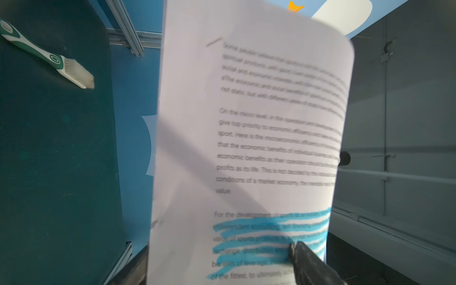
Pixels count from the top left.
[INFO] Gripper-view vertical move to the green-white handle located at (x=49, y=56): Up.
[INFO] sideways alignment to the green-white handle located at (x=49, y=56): 299 millimeters left.
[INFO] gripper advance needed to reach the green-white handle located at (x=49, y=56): 253 millimeters.
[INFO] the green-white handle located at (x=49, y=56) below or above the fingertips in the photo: Above.
